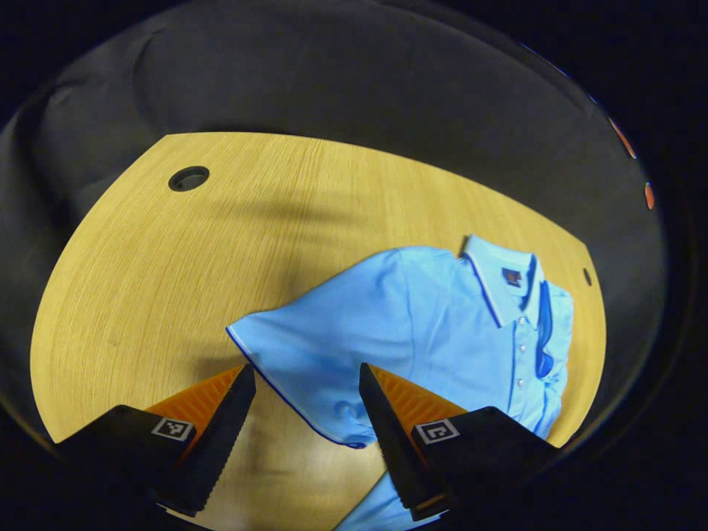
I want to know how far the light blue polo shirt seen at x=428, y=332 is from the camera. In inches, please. Close to 7.7 in.
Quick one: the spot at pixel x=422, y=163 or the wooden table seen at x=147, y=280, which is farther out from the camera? That would be the spot at pixel x=422, y=163.
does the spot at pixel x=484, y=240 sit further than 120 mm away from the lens yes
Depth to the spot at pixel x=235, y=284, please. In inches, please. 6.9 in from the camera.
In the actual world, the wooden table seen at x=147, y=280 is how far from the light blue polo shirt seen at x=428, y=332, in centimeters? 26.0 cm
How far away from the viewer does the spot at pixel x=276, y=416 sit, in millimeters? The spot at pixel x=276, y=416 sits about 132 mm away.
